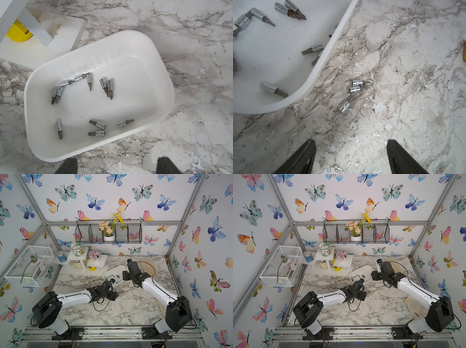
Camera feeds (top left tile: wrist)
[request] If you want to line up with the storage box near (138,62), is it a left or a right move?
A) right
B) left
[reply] A) right
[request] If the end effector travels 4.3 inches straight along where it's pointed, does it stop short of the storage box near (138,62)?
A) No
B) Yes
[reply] B) Yes
